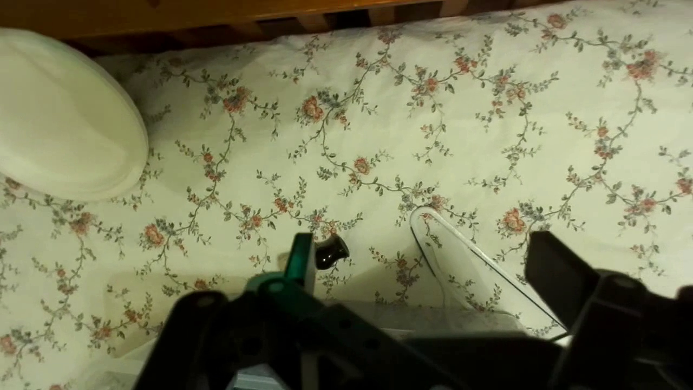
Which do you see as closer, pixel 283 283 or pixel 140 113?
pixel 283 283

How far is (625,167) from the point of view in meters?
0.543

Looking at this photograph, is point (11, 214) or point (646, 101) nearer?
point (646, 101)

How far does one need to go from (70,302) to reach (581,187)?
82.9 cm

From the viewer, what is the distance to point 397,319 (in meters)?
0.581

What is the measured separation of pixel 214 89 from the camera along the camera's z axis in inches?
23.67

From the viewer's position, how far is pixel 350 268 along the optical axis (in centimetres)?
61.7

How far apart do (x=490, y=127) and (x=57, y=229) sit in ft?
2.320

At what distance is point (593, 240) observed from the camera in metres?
0.564

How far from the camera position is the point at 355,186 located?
0.593m

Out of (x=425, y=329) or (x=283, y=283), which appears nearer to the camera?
(x=283, y=283)

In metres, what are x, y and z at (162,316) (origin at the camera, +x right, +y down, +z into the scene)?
(-0.313, 0.198, 0.663)

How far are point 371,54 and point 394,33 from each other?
0.142 feet

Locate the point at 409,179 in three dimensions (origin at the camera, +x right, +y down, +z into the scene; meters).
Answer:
(0.088, -0.026, 0.582)

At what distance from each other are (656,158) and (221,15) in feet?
2.008

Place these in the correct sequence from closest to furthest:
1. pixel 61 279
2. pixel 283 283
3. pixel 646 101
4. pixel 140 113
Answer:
1. pixel 283 283
2. pixel 646 101
3. pixel 140 113
4. pixel 61 279

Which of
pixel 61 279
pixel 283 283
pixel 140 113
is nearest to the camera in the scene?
pixel 283 283

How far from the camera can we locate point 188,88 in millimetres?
606

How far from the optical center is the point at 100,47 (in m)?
0.595

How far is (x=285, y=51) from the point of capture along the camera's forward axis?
58.6cm

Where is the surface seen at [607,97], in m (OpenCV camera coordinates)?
(0.346, -0.134, 0.533)

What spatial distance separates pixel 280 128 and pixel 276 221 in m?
0.144

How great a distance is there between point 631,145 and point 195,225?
64.5 centimetres
